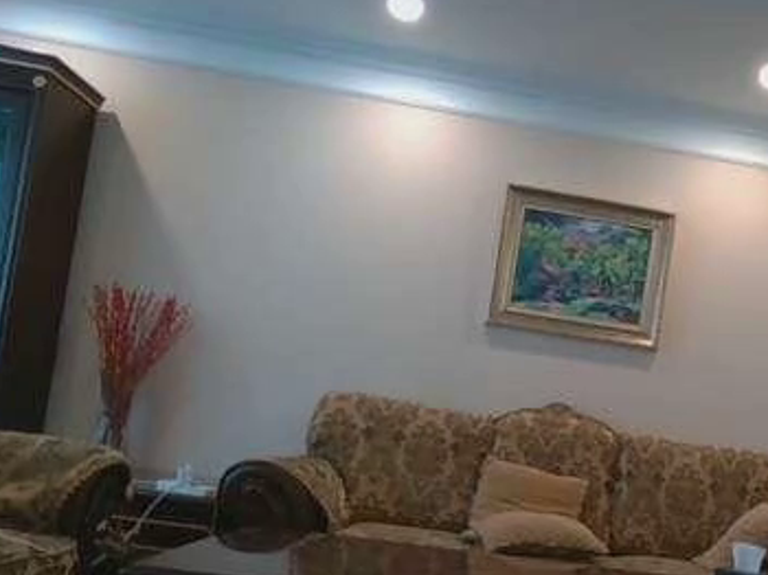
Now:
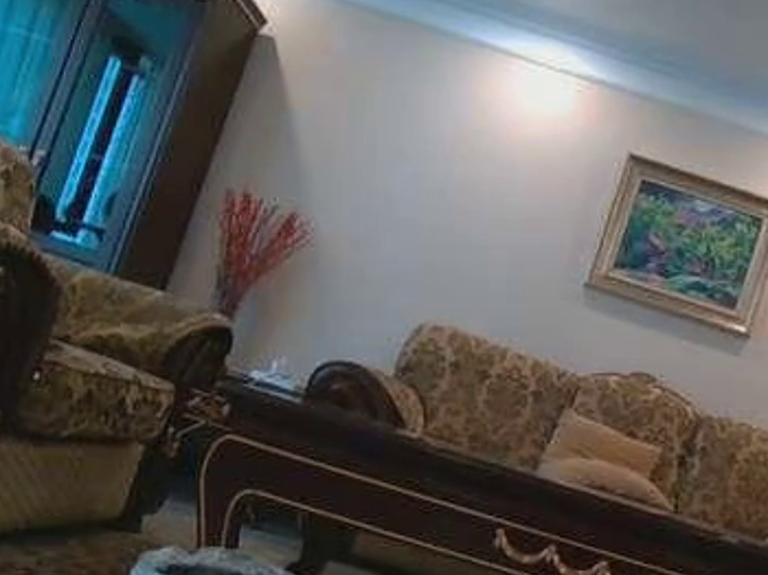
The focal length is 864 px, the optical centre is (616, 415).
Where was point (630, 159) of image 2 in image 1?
[510, 189]
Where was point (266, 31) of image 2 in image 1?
[106, 109]
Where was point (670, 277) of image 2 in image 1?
[569, 302]
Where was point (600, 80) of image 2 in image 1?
[467, 112]
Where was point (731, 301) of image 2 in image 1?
[634, 317]
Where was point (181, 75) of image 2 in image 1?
[21, 177]
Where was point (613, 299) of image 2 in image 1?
[516, 333]
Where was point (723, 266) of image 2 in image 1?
[620, 283]
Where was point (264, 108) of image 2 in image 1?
[119, 191]
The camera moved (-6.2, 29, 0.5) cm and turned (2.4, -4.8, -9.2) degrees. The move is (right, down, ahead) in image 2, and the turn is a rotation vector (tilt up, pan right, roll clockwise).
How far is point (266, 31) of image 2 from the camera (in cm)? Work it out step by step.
Same point in image 1: (106, 109)
Lens distortion: small
Corrected for the turn = (106, 109) rotated by (-2.4, 4.8, 9.2) degrees = (254, 93)
Shift in y = 93 - 31 = 62 px
Pixels from centre = 93 - 415 = -322 px
Depth = (focal length * move down - pixels from centre * move ahead) / shift = (864 * 29 - (-322) * 0.5) / 62 = (25056 - (-161)) / 62 = 25217 / 62 = 406.7 cm
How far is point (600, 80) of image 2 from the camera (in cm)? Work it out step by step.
Same point in image 1: (467, 112)
Lens distortion: small
Corrected for the turn = (467, 112) rotated by (-2.4, 4.8, 9.2) degrees = (588, 141)
Shift in y = 141 - 80 = 61 px
Pixels from centre = 141 - 415 = -274 px
Depth = (focal length * move down - pixels from centre * move ahead) / shift = (864 * 29 - (-274) * 0.5) / 61 = (25056 - (-137)) / 61 = 25193 / 61 = 413.0 cm
